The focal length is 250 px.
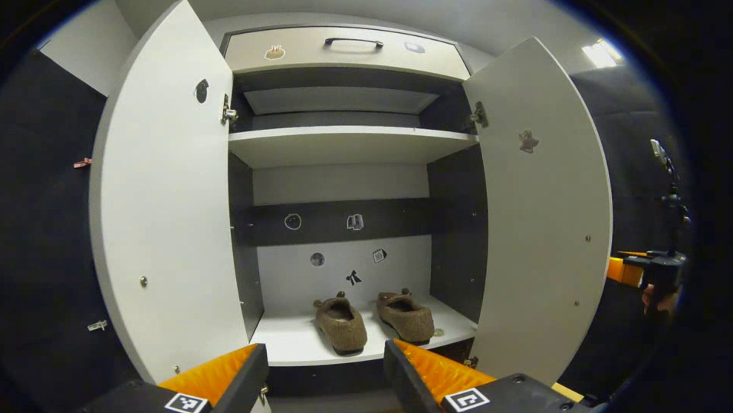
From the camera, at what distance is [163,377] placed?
8.9cm

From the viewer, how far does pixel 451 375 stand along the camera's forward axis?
0.289ft

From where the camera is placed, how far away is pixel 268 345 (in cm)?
37.9

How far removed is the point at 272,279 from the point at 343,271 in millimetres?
193

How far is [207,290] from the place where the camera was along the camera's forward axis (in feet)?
0.721

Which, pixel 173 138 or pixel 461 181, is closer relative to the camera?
pixel 173 138

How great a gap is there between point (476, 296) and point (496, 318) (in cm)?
9.4

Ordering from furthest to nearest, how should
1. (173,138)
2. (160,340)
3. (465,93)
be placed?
(465,93) → (173,138) → (160,340)

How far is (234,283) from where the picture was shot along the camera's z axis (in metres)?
0.313

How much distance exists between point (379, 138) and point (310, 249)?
365mm

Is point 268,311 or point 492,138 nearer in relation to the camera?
point 492,138

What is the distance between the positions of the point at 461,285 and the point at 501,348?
0.216 meters

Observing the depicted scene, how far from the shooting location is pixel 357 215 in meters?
0.656

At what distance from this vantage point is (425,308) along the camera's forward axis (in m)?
0.405

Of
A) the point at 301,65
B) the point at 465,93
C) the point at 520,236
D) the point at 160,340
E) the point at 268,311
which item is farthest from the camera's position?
the point at 268,311

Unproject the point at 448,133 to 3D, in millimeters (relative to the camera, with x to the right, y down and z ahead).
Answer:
(168, -167, 456)

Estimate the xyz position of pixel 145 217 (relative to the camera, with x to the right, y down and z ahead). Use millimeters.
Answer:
(-163, 4, 127)

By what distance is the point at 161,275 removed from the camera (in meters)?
0.137

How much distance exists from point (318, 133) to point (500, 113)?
33.6 centimetres

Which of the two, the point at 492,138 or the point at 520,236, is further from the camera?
the point at 492,138

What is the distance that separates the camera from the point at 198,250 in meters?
0.218

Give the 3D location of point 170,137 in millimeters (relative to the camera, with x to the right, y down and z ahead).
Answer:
(-178, -82, 168)

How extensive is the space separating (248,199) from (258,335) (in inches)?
14.11
